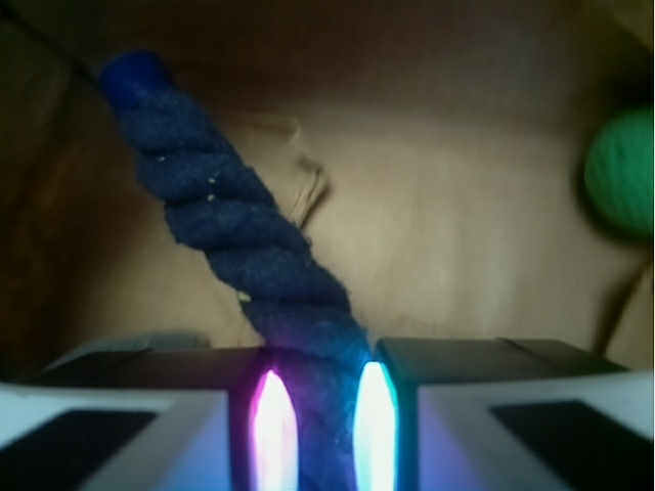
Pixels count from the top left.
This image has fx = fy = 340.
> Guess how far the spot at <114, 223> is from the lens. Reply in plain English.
Maybe 4.6 inches.
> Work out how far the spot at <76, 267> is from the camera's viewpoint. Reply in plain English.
Maybe 4.5 inches.
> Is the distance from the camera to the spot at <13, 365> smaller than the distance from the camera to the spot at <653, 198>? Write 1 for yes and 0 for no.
0
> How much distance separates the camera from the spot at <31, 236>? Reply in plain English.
Approximately 4.6 inches.
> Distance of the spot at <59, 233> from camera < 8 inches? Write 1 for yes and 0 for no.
1
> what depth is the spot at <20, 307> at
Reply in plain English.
Roughly 4.5 inches from the viewpoint.
